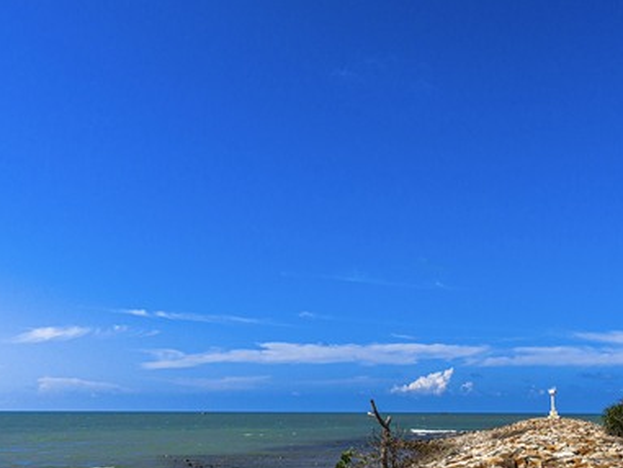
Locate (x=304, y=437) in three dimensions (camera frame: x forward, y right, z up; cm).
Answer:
(7302, -62, -2258)

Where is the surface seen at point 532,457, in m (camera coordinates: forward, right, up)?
(13.39, 4.59, -4.66)

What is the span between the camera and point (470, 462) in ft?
49.8

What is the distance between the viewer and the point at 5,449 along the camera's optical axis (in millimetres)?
56050

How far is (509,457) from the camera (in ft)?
44.1

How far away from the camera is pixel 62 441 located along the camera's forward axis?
68818 mm

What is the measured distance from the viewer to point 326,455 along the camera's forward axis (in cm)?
4696

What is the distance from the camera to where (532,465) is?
12048 millimetres

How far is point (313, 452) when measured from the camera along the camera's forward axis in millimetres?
50482

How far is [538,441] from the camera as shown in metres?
18.5

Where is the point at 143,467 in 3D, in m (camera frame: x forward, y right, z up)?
(38.92, -9.64, -13.56)

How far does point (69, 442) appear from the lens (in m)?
65.4
